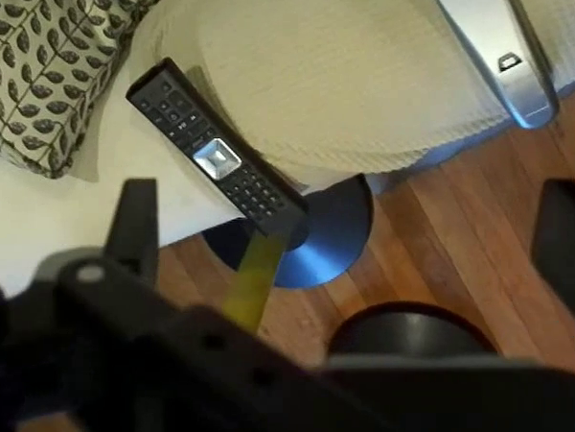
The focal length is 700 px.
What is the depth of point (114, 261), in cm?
11.8
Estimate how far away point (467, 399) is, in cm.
9.0
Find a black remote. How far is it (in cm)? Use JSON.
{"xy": [165, 96], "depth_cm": 58.8}
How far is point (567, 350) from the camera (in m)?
1.318
